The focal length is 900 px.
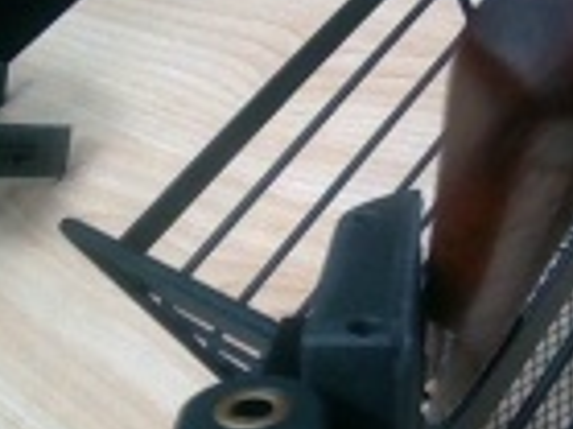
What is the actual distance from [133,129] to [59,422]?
0.15 meters

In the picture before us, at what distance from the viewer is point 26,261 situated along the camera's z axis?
16.10 inches

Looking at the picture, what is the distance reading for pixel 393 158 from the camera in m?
0.35

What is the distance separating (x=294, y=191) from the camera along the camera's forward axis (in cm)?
36.1

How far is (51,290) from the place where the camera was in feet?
1.28

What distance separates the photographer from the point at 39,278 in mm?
398

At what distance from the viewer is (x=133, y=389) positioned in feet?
1.09

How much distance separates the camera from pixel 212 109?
1.390 feet

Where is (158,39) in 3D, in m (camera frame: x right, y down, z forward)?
(-0.064, -0.091, 0.484)

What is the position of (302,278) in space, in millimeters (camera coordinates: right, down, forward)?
(7, 23, 330)

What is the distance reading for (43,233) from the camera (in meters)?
0.42

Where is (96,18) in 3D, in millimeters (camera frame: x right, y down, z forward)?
(-103, -110, 529)

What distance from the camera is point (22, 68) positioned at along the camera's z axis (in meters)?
0.53
